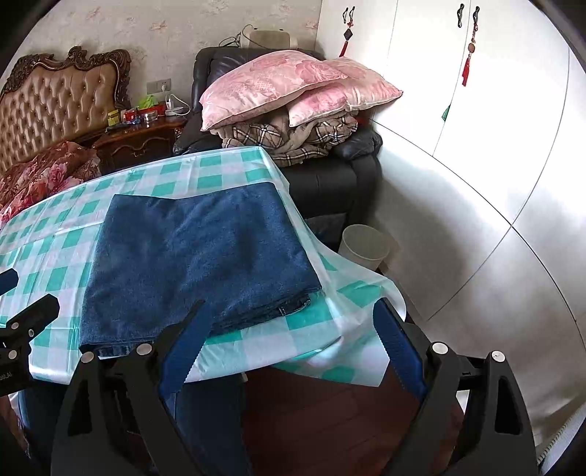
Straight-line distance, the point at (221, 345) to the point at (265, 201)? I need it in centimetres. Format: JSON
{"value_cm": 21.9}
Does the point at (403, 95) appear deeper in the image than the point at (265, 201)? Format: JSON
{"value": true}
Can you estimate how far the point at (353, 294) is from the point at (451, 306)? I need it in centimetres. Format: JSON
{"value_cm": 70.1}
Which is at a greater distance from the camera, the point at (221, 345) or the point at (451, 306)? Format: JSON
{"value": "point at (451, 306)"}
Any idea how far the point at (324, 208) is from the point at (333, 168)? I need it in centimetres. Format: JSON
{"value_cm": 17.7}
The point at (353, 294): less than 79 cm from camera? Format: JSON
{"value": true}
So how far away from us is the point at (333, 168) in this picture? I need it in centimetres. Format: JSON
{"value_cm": 91.4}
